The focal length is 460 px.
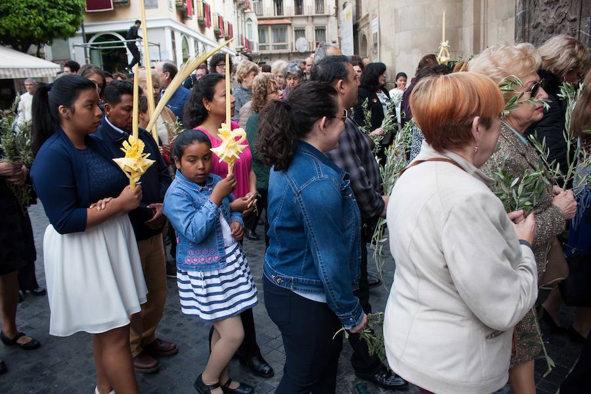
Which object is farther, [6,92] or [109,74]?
[6,92]

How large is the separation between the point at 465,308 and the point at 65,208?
2.04 meters

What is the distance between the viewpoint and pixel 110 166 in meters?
2.77

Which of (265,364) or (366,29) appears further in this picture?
(366,29)

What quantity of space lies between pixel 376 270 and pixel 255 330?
1694 mm

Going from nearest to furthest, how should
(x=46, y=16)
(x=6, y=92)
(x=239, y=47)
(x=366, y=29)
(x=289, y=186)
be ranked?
1. (x=289, y=186)
2. (x=366, y=29)
3. (x=6, y=92)
4. (x=46, y=16)
5. (x=239, y=47)

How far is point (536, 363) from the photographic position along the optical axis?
3.28 meters

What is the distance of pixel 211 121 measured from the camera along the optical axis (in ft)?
11.4

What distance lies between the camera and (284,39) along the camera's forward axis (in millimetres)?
67375

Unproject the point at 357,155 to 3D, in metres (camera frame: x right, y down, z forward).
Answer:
(0.40, -0.27, 3.01)

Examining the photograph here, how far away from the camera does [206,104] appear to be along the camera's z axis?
343 centimetres

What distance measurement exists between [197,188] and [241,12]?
57058mm

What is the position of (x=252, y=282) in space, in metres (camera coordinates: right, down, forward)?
(-0.29, 0.57, 3.10)

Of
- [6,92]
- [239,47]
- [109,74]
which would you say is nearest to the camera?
[109,74]

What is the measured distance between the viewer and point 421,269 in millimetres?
1691

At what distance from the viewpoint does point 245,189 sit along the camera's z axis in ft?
11.9

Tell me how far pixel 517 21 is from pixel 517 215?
6.20m

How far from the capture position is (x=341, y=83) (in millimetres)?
3242

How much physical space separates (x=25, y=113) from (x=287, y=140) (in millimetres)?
8195

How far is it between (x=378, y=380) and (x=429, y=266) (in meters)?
1.78

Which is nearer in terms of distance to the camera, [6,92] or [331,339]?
[331,339]

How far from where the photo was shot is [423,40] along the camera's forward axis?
10641mm

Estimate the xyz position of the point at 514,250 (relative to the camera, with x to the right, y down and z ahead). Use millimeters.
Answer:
(796, 194, 1688)
